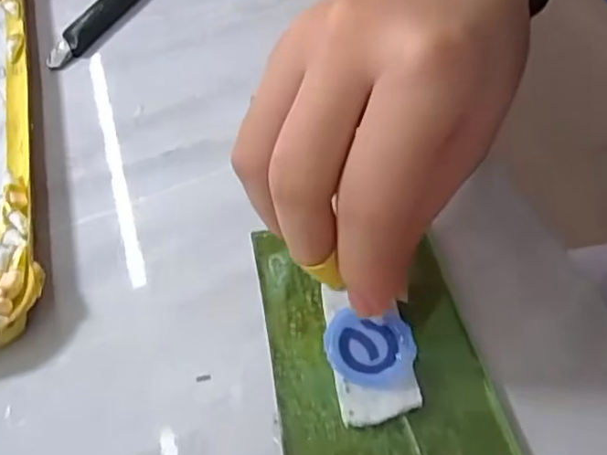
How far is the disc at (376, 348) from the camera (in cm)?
19.7
